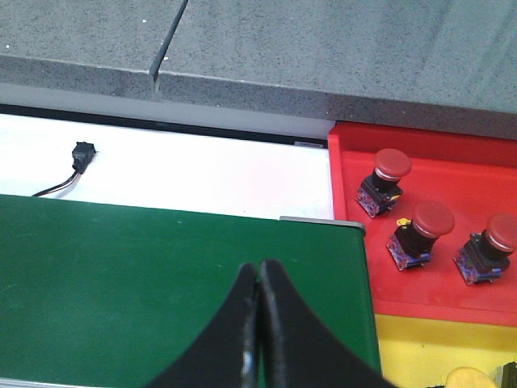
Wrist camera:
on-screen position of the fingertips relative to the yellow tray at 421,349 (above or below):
above
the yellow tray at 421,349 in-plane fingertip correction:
6 inches to the right / 8 inches down
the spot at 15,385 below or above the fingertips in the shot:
below
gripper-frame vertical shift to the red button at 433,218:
3 inches down
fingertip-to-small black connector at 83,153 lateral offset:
8 inches to the left
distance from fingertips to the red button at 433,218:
11 inches
